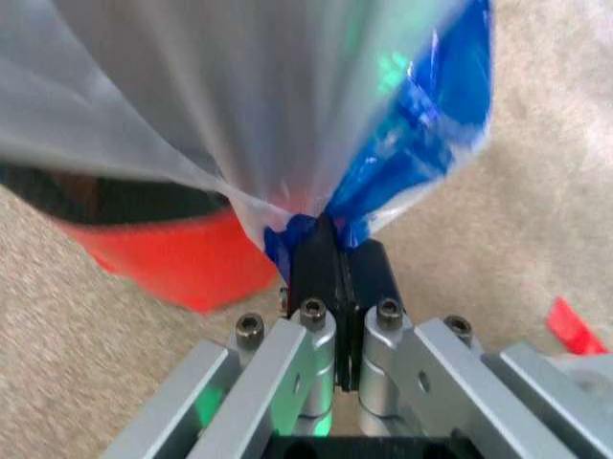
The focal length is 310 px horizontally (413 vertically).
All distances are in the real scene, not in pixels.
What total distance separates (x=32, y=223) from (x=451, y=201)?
0.52 meters

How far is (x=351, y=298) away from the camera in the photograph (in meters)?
0.10

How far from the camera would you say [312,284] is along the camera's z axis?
10.3 cm

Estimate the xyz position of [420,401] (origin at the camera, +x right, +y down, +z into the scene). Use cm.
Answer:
(2.9, 3.1, 7.6)

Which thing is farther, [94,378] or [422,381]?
[94,378]

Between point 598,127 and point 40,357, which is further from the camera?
point 598,127

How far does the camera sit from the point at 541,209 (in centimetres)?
50.1

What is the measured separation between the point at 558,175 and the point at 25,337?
2.505ft

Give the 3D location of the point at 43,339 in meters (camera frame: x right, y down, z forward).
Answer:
(-0.254, 0.080, 0.298)

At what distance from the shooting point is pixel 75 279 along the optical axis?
1.051ft

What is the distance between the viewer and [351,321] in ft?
0.32

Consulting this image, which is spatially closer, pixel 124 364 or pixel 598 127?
pixel 124 364

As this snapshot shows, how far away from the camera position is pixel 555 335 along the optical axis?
1.426 feet

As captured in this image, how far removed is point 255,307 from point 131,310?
12.9 cm

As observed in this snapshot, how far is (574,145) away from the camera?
0.57 meters

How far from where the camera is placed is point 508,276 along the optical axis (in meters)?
0.45

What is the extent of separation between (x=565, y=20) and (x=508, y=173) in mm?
379

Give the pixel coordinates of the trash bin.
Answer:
(171, 259)
